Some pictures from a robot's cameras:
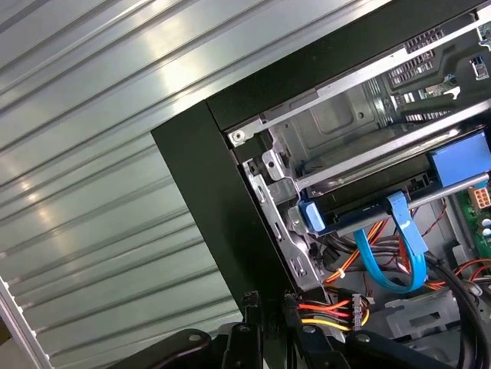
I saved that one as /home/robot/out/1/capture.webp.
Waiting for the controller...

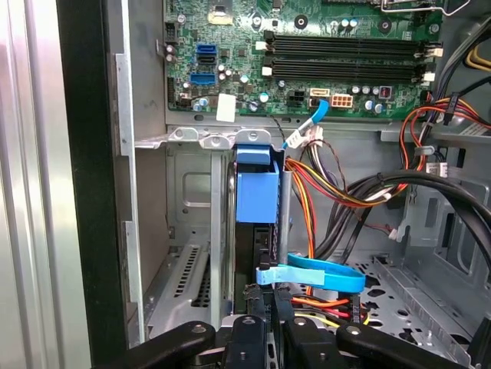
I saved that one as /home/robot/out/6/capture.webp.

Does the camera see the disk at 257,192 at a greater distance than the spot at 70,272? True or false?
false
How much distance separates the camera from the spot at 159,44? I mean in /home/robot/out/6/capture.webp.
26 cm
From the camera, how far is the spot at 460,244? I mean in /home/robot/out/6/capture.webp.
30 cm
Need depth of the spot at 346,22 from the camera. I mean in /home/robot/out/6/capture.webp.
27 cm
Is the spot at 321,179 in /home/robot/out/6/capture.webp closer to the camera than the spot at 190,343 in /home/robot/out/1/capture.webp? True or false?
false
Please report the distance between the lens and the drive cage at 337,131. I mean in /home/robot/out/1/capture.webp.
32 cm
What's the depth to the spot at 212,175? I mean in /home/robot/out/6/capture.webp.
16 cm
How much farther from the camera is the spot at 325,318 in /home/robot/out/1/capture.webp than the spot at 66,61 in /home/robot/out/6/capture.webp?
4 cm
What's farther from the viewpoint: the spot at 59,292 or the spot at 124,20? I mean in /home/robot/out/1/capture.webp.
the spot at 59,292
